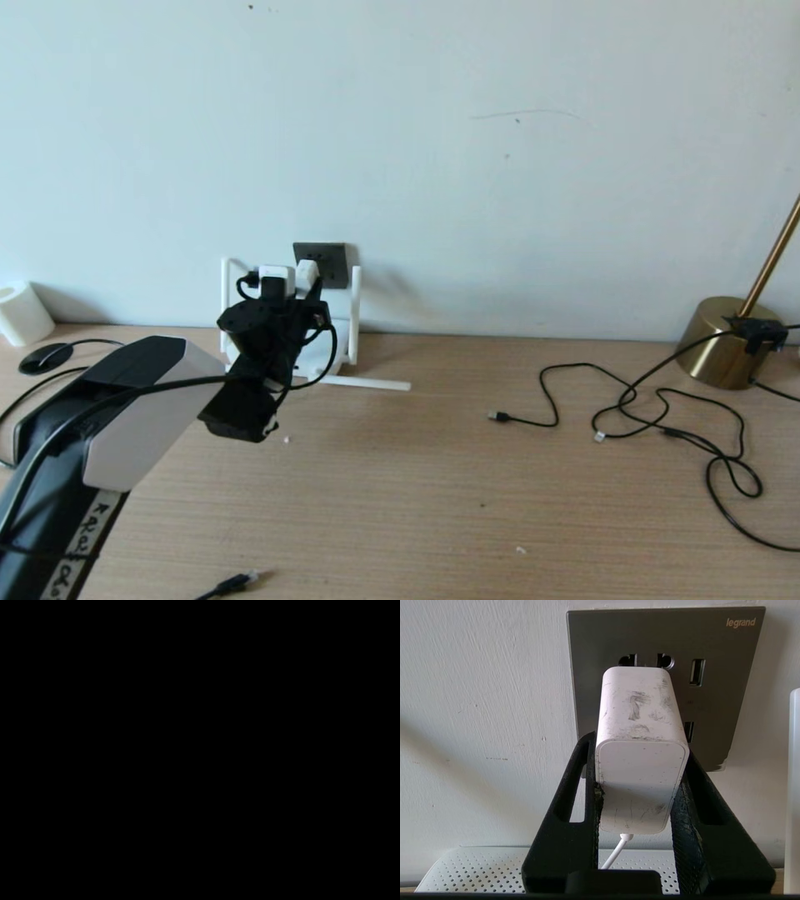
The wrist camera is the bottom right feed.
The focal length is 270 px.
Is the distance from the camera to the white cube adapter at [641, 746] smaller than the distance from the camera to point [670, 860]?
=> yep
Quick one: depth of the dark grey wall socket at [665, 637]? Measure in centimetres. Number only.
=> 12.0
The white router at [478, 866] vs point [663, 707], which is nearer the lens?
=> point [663, 707]
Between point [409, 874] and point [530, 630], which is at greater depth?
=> point [409, 874]
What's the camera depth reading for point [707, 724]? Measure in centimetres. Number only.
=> 14.4
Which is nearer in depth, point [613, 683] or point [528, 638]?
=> point [613, 683]
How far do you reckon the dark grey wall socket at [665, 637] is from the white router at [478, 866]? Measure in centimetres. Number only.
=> 18.6
